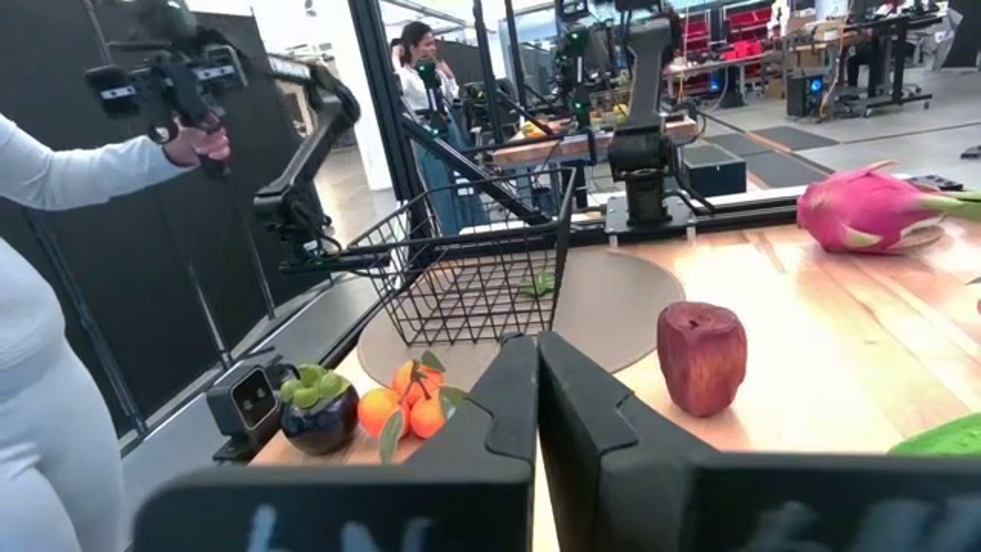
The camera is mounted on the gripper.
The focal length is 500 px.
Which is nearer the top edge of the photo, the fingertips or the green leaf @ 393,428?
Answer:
the fingertips
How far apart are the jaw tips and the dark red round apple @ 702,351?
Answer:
10.1 inches
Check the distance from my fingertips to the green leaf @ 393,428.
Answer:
11.3 inches
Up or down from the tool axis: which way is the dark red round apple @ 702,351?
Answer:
down
